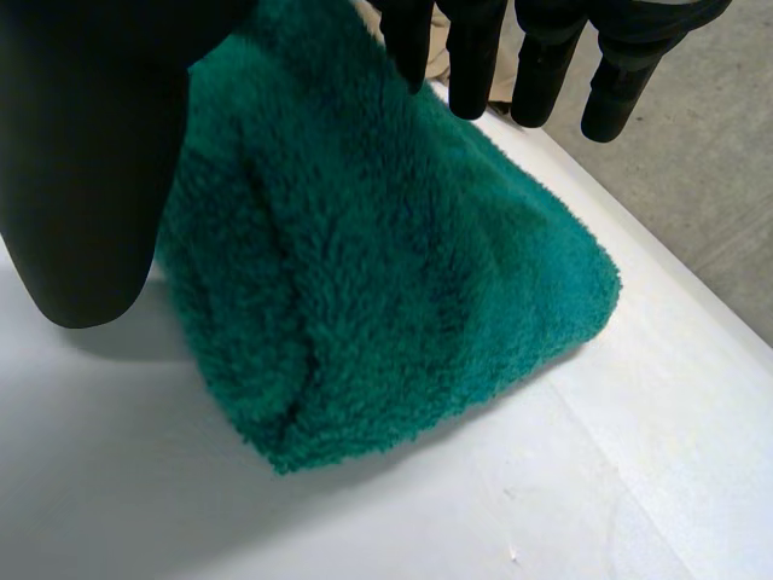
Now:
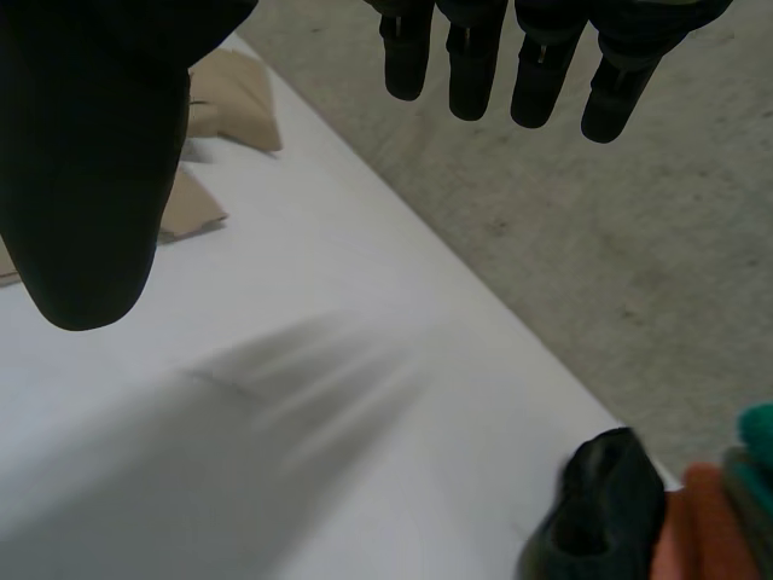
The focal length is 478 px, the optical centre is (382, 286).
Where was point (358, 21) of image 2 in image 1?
[694, 108]
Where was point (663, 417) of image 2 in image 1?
out of view
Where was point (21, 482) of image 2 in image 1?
out of view
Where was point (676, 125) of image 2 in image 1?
out of view
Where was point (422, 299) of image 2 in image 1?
out of view
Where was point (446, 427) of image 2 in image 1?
out of view
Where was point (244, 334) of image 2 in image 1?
out of view
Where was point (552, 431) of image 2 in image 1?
out of view
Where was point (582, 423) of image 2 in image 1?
out of view
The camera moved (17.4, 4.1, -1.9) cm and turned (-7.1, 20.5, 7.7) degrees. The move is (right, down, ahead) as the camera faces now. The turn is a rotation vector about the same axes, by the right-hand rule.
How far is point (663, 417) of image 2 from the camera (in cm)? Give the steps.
Same point in image 1: out of view, so can't triangulate
Estimated depth ≈ 61.7 cm
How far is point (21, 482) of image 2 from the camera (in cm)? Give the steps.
Same point in image 1: out of view, so can't triangulate
Estimated depth ≈ 15.4 cm
